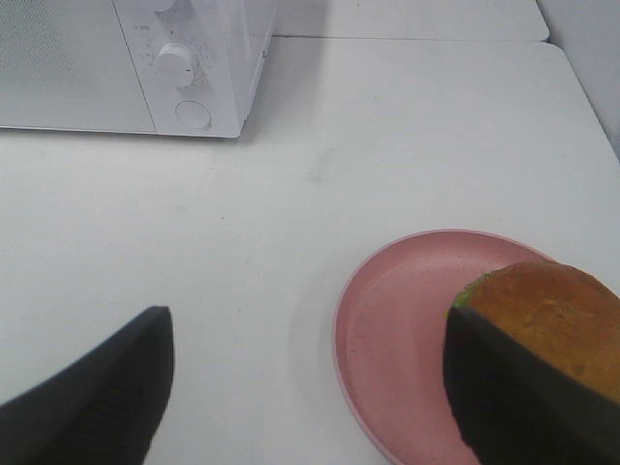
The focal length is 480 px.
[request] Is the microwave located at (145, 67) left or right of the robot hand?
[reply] left
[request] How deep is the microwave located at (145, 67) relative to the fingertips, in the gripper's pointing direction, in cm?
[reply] approximately 38.9 centimeters
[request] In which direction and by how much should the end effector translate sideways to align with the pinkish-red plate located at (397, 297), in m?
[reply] right 0.077 meters
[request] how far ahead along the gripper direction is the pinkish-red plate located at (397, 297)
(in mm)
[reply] approximately 246 millimeters
